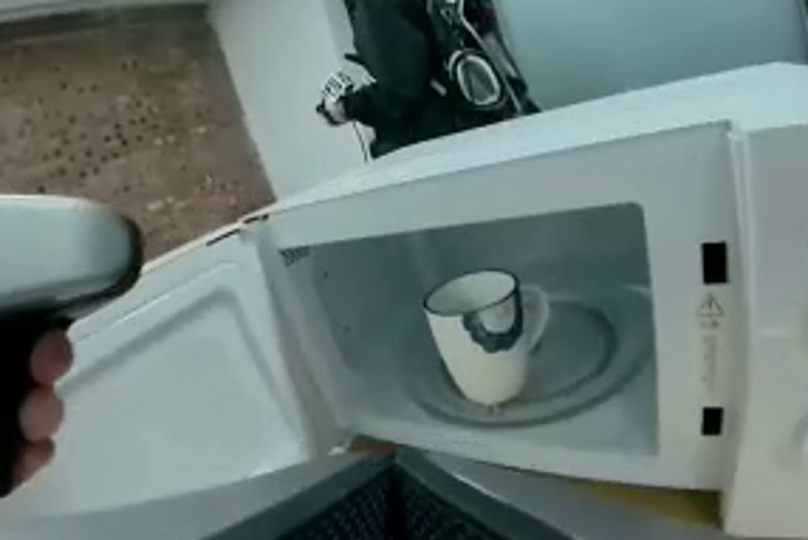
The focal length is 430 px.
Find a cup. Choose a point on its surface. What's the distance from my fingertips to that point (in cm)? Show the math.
Where the fingertips would meet: pixel (369, 458), depth ≈ 10.7 cm
Cup: pixel (487, 320), depth ≈ 30.8 cm
Forward = object depth - fingertip depth = 30.8 - 10.7 = 20.1 cm
Right of the fingertips ≈ 7.4 cm
Down from the fingertips ≈ -0.6 cm
Total distance = √(forward² + right² + down²) = √(20.1² + 7.4² + (-0.6)²) = 21.4 cm
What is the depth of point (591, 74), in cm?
220.7
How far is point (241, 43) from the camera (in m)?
3.121
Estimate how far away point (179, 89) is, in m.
2.963
